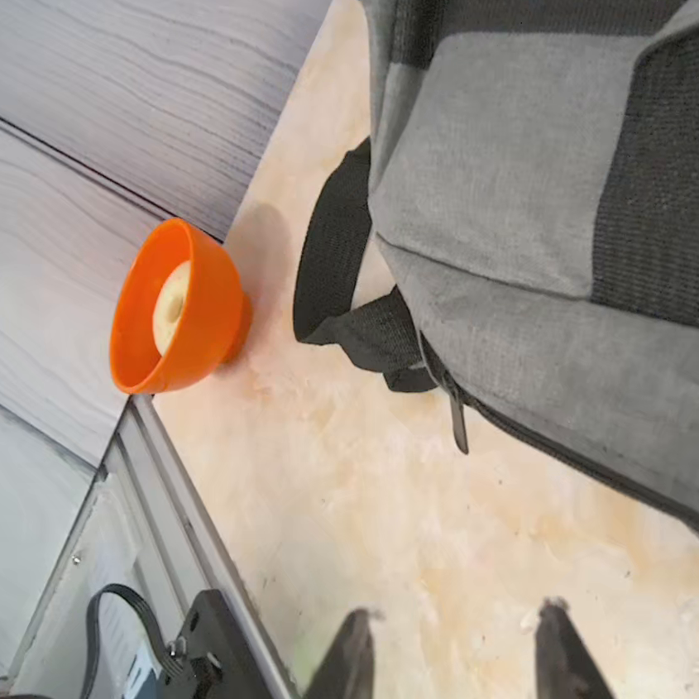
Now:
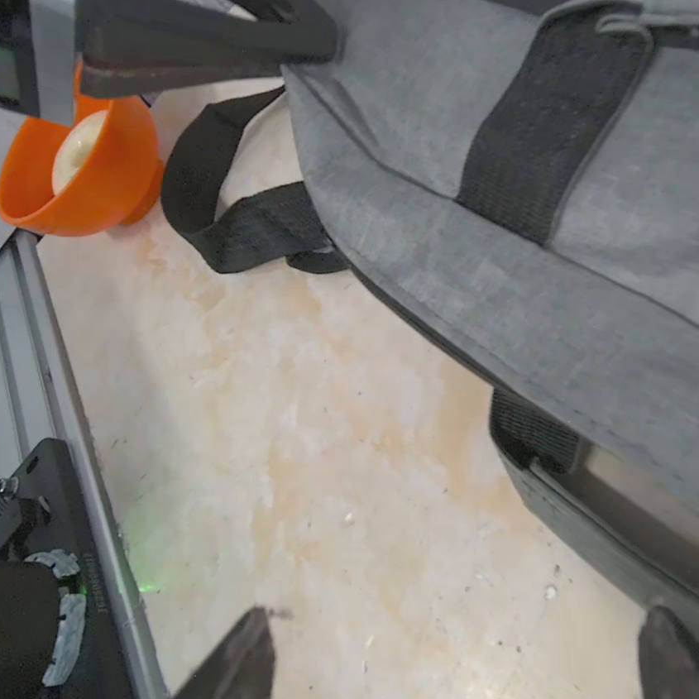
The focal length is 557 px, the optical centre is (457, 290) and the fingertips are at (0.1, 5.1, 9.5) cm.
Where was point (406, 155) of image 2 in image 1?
[515, 258]
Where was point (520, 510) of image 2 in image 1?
out of view
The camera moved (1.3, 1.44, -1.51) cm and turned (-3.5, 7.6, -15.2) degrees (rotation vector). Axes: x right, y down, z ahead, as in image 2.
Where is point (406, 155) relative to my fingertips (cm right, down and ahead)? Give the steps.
Same point in image 1: (515, 258)
Lens distortion: small, but non-square pixels can throw off triangulation
Estimated depth ≈ 17.7 cm
Right of the camera ≈ -1.6 cm
Down from the camera ≈ -4.0 cm
Offset = (right, down, depth) - fingertips = (-1.6, -4.0, 17.7) - (0.1, 5.1, 9.5) = (-1.7, -9.1, 8.2) cm
Between the fingers? no
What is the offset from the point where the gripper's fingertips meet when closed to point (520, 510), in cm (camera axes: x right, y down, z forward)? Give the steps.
Same point in image 1: out of view, so can't triangulate
Estimated depth ≈ 19.7 cm
Right of the camera ≈ 2.2 cm
Down from the camera ≈ 7.2 cm
Offset = (right, down, depth) - fingertips = (2.2, 7.2, 19.7) - (0.1, 5.1, 9.5) = (2.1, 2.1, 10.2) cm
Between the fingers? no
